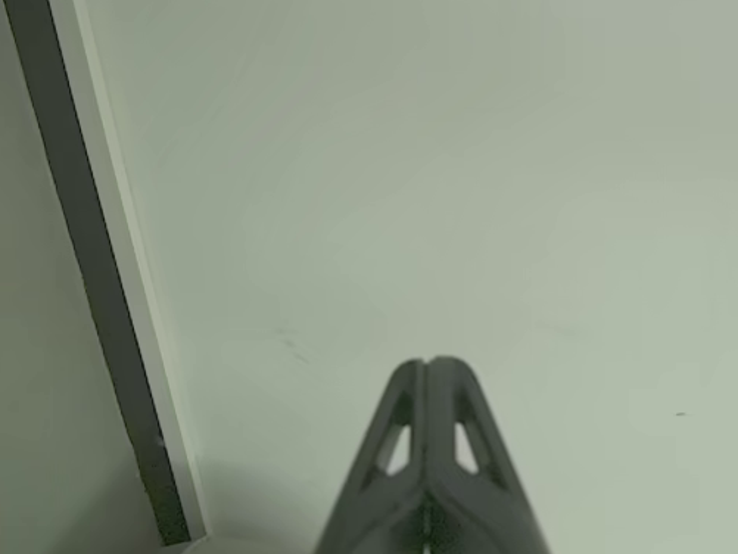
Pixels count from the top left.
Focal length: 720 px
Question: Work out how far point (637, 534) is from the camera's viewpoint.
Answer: 20.0in, roughly.

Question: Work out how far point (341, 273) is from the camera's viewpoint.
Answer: 20.5in, roughly.

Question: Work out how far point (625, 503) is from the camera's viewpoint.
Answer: 19.8in, roughly.

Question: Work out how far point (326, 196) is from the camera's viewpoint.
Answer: 19.7in, roughly.

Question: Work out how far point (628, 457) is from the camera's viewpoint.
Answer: 19.3in, roughly.

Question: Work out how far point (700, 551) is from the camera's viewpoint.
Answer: 19.5in, roughly.

